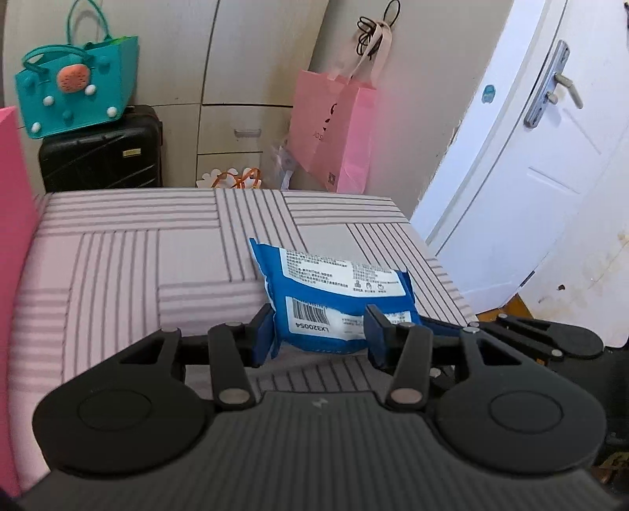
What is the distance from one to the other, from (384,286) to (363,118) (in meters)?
0.49

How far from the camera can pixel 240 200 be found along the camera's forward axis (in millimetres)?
278

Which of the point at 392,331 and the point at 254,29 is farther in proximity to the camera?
the point at 254,29

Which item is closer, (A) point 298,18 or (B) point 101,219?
(B) point 101,219

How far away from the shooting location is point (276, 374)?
16.6cm

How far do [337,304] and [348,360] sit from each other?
0.05m

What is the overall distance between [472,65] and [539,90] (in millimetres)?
178

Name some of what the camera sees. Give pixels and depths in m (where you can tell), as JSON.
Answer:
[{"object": "striped table", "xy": [118, 243], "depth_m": 0.194}, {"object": "teal tote", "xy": [74, 86]}, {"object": "white door", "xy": [530, 157], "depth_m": 0.537}, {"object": "black suitcase", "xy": [102, 157], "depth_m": 0.557}, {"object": "pink paper bag", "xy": [337, 133], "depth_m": 0.632}]

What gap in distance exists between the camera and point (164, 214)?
23.4cm

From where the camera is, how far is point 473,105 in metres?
0.41

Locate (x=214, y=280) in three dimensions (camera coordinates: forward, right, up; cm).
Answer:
(20.2, -7.4, -2.7)

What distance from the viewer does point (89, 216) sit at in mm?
203

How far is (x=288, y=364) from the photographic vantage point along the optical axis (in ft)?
0.57

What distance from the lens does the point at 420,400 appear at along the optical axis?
5.7 centimetres

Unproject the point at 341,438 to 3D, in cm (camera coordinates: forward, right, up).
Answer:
(4.6, 0.4, -3.7)

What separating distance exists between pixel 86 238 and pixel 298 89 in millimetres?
725

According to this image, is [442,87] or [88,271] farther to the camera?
[442,87]

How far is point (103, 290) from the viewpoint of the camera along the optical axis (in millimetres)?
163
